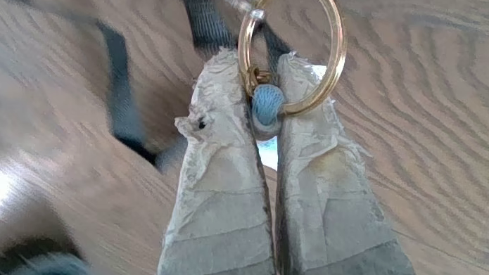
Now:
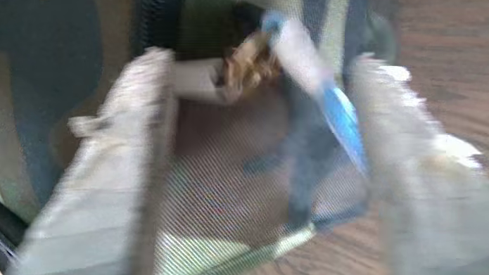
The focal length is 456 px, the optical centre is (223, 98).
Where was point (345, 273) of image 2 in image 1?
[422, 4]
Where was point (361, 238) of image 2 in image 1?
out of view
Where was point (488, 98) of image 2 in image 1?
out of view
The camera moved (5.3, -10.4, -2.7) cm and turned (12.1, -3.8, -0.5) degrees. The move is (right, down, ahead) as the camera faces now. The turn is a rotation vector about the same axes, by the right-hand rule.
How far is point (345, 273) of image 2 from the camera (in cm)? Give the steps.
Same point in image 1: (422, 4)
Lens distortion: small
With the camera's turn undone = (422, 4) rotated by (-12.1, 3.8, 0.5) degrees = (455, 102)
Shift in y = 102 - 273 = -171 px
Pixels from centre = 102 - 98 = 4 px
Depth = (focal length * move down - pixels from centre * move ahead) / shift = (456 * (-10.4) - 4 * (-2.7)) / (-171) = (-4742.4 - (-10.8)) / (-171) = -4731.6 / (-171) = 27.7 cm
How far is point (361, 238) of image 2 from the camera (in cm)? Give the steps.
Same point in image 1: out of view, so can't triangulate
Depth ~ 26.8 cm
